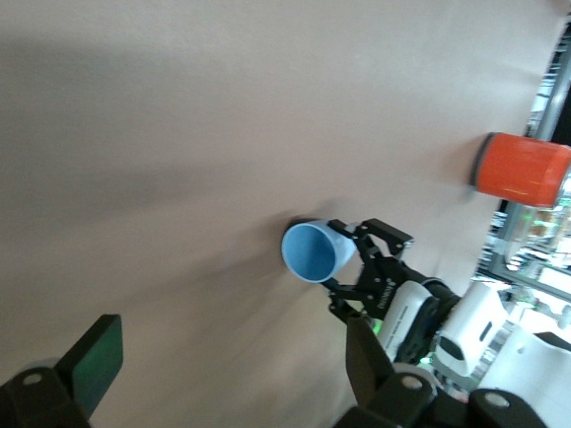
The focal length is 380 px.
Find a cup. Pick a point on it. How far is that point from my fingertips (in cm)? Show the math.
Where the fingertips would meet: at (234, 340), depth ~ 16.4 cm
Cup: at (316, 250), depth ~ 52.7 cm
Ahead = object depth - fingertip depth = 52.7 - 16.4 = 36.3 cm
Right of the fingertips ~ 9.0 cm
Down from the fingertips ~ 1.4 cm
Straight-line distance = sqrt(ahead**2 + right**2 + down**2) = sqrt(36.3**2 + 9.0**2 + 1.4**2) = 37.4 cm
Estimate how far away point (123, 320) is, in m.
0.370
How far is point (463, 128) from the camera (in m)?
0.911
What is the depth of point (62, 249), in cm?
30.6
